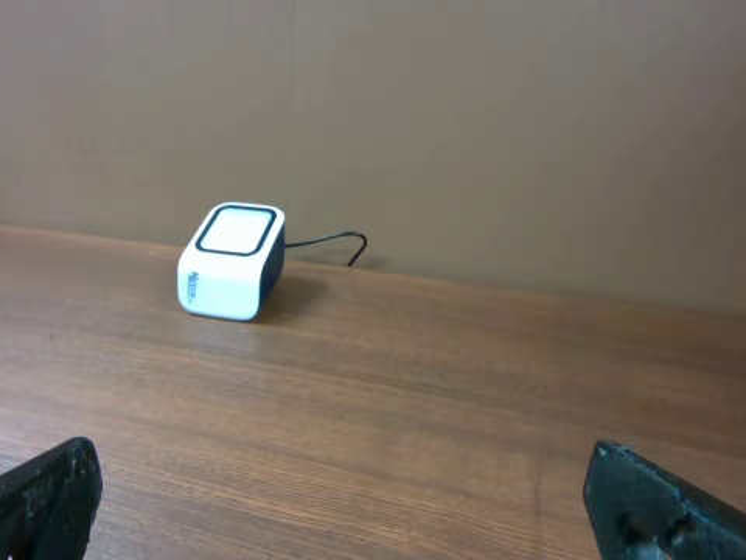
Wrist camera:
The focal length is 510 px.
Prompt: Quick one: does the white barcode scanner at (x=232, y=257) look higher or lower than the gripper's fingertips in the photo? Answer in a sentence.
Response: The white barcode scanner at (x=232, y=257) is higher in the photo.

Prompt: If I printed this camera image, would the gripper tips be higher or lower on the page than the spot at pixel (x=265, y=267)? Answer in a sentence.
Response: In the camera image, the gripper tips appear lower than the spot at pixel (x=265, y=267).

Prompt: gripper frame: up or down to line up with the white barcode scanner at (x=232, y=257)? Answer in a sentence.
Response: In the gripper's frame, the vertical direction toward the white barcode scanner at (x=232, y=257) is down.

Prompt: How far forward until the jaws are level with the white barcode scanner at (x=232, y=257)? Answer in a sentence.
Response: The along-axis distance from the fingertips to the white barcode scanner at (x=232, y=257) works out to 40.3 centimetres.

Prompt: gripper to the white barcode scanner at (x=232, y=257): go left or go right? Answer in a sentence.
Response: For alignment with the white barcode scanner at (x=232, y=257), the direction of travel is left.

